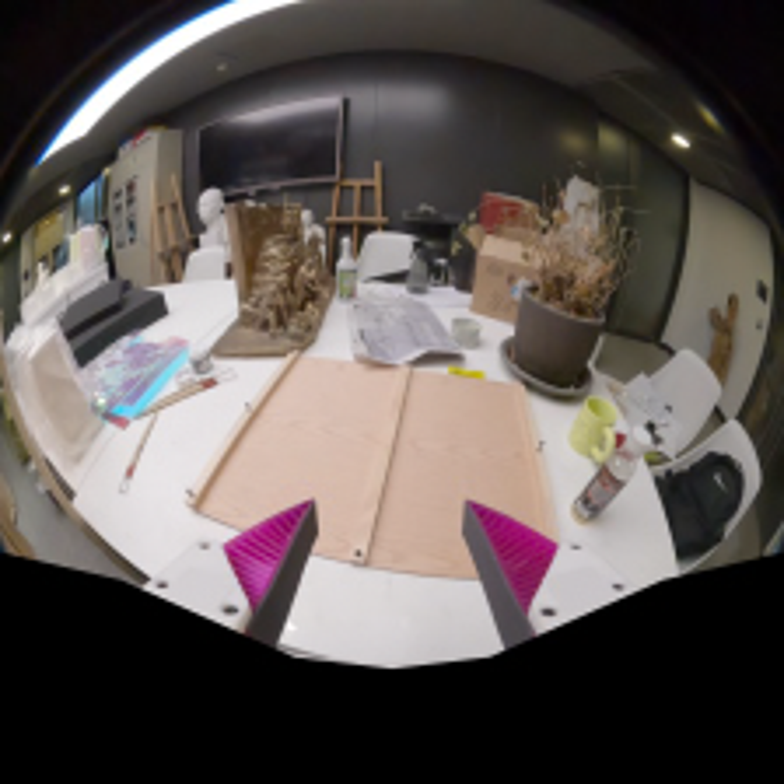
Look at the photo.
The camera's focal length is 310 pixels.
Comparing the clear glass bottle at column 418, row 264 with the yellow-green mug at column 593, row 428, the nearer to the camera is the yellow-green mug.
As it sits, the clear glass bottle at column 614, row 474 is 182 millimetres tall.
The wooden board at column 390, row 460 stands 18 millimetres high.
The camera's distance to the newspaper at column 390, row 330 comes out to 859 millimetres.
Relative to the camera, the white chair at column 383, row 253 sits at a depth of 1903 millimetres.
